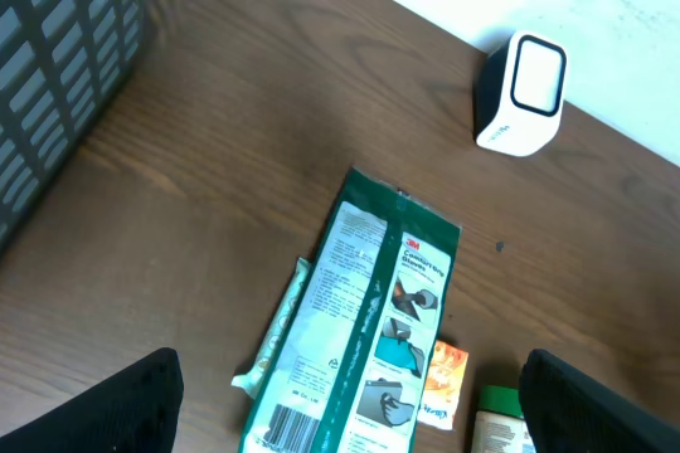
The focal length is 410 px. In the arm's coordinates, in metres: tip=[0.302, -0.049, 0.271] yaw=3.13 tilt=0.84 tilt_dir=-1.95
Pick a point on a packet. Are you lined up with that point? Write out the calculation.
Packet: pixel (246, 381)
Where the gripper would land, going straight down: (220, 359)
Offset right in the image ≈ 0.022 m
Offset up in the image ≈ -0.018 m
Image right, in the arm's axes = (cos(yaw), sin(yaw)) = (cos(3.13), sin(3.13)) = (-1.000, 0.012)
Image up, in the arm's axes = (-sin(yaw), cos(yaw)) = (-0.012, -1.000)
Move = offset right × image right + offset up × image up = 0.022 × (-1.000, 0.012) + (-0.018) × (-0.012, -1.000) = (-0.022, 0.018) m
New position = tip + move = (0.302, -0.049) + (-0.022, 0.018) = (0.280, -0.031) m
Length of the move = √((-0.022)² + 0.018²) = 0.028 m
Lined up (within 0.02 m)? 0.028 ≥ 0.02, so no
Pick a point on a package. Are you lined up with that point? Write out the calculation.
Package: pixel (338, 402)
Where the gripper would land, going straight down: (220, 359)
Offset right in the image ≈ 0.089 m
Offset up in the image ≈ -0.031 m
Image right, in the arm's axes = (cos(yaw), sin(yaw)) = (cos(3.13), sin(3.13)) = (-1.000, 0.012)
Image up, in the arm's axes = (-sin(yaw), cos(yaw)) = (-0.012, -1.000)
Move = offset right × image right + offset up × image up = 0.089 × (-1.000, 0.012) + (-0.031) × (-0.012, -1.000) = (-0.089, 0.032) m
New position = tip + move = (0.302, -0.049) + (-0.089, 0.032) = (0.213, -0.017) m
Length of the move = √((-0.089)² + 0.032²) = 0.095 m
Lined up (within 0.02 m)? 0.095 ≥ 0.02, so no
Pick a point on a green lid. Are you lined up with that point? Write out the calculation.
Green lid: pixel (500, 397)
Where the gripper would land, going straight down: (220, 359)
Offset right in the image ≈ 0.250 m
Offset up in the image ≈ -0.030 m
Image right, in the arm's axes = (cos(yaw), sin(yaw)) = (cos(3.13), sin(3.13)) = (-1.000, 0.012)
Image up, in the arm's axes = (-sin(yaw), cos(yaw)) = (-0.012, -1.000)
Move = offset right × image right + offset up × image up = 0.250 × (-1.000, 0.012) + (-0.030) × (-0.012, -1.000) = (-0.250, 0.033) m
New position = tip + move = (0.302, -0.049) + (-0.250, 0.033) = (0.052, -0.016) m
Length of the move = √((-0.250)² + 0.033²) = 0.252 m
Lined up (within 0.02 m)? 0.252 ≥ 0.02, so no
